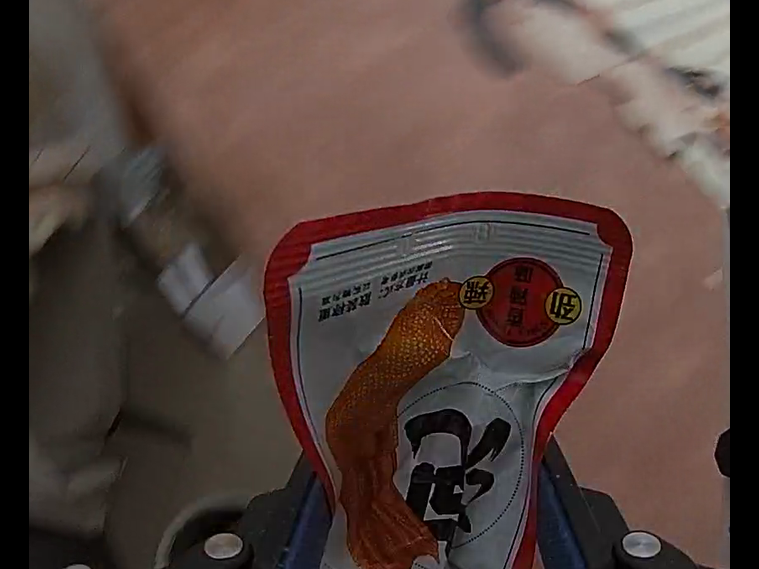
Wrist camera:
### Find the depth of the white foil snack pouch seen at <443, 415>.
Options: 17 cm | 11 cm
11 cm

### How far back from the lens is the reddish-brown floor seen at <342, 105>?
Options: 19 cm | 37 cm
37 cm

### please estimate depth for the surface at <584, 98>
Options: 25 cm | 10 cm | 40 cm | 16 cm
40 cm

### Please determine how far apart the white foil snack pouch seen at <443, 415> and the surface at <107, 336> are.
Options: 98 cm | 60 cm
60 cm

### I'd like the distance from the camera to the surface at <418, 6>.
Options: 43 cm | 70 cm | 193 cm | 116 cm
43 cm

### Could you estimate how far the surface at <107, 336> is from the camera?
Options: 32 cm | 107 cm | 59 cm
59 cm

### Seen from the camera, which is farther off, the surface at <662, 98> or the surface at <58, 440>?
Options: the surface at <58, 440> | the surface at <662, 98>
the surface at <58, 440>

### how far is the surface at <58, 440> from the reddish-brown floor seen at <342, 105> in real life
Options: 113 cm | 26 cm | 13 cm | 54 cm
54 cm

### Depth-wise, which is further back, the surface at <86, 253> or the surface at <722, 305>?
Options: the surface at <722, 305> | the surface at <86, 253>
the surface at <86, 253>

